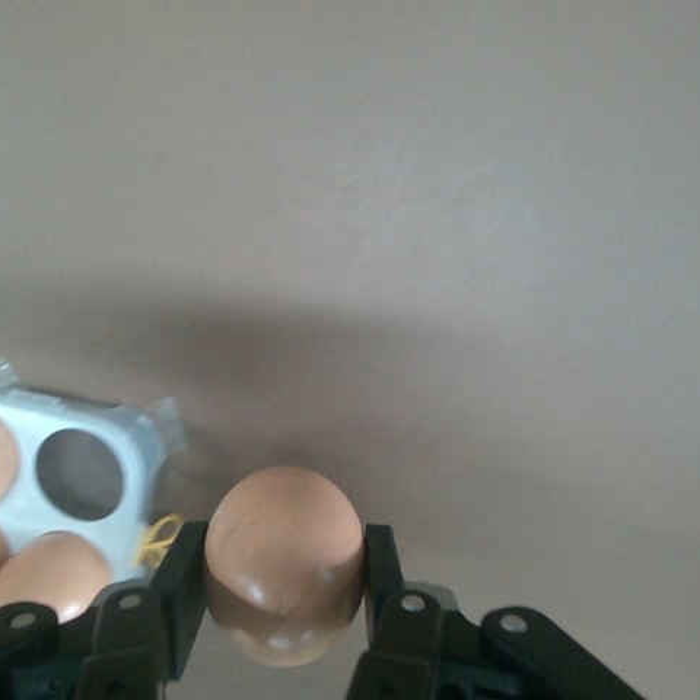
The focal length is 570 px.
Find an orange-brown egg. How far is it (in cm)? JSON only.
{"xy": [285, 563], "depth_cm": 13.3}
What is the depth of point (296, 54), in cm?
23.5
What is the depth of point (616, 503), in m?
0.26
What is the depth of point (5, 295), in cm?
25.2
